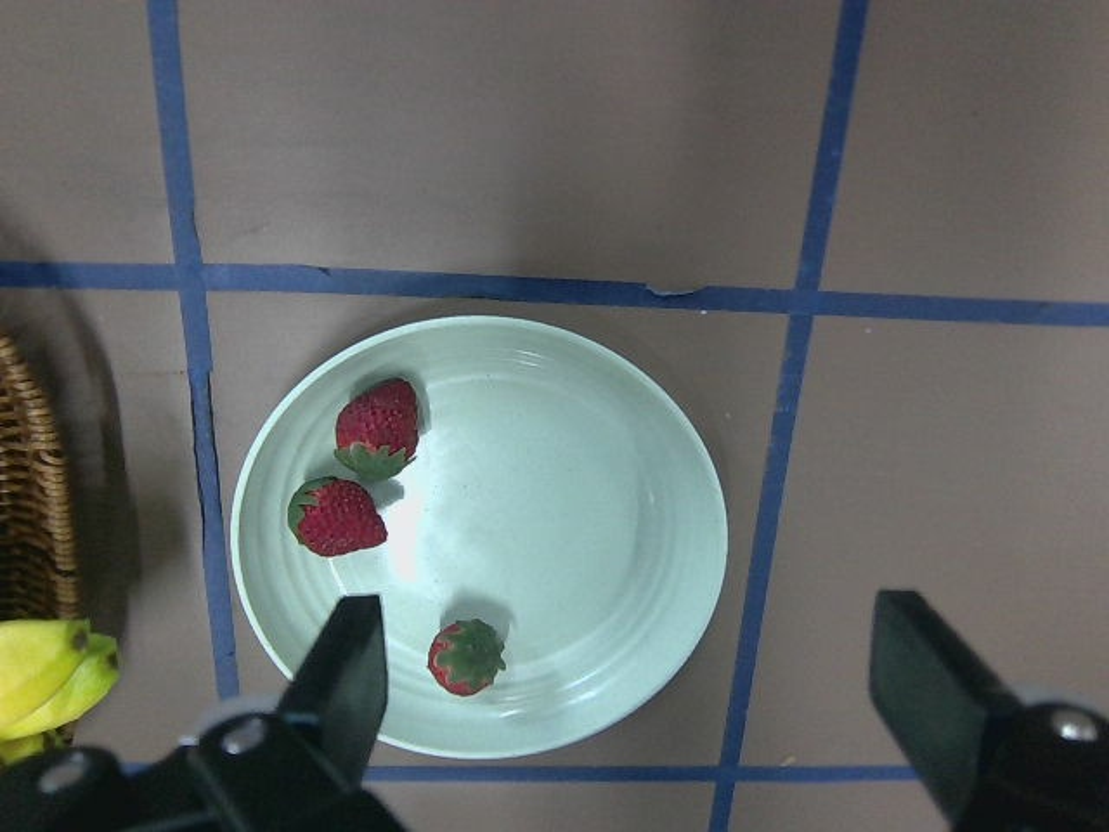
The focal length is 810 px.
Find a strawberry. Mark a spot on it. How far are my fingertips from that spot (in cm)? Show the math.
Where the fingertips would meet: at (626, 610), depth ≈ 15.9 cm
Strawberry: at (333, 512), depth ≈ 30.9 cm
Ahead = object depth − fingertip depth = 30.9 − 15.9 = 15.0 cm
Right of the fingertips ≈ -10.1 cm
Down from the fingertips ≈ -0.1 cm
Total distance = √(ahead² + right² + down²) = √(15.0² + (-10.1)² + (-0.1)²) = 18.1 cm
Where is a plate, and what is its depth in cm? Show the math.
Location: (551, 512)
Edges: (284, 401), (678, 668)
Apparent size = √((678 − 284)² + (668 − 401)²) = 476 px
Actual size ≈ 19.5 cm
Distance from the camera = focal length × actual size / apparent size = 810 × 19.5 / 476 = 33.2 cm
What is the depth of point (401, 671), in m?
0.360
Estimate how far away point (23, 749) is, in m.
0.300
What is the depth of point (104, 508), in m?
0.334
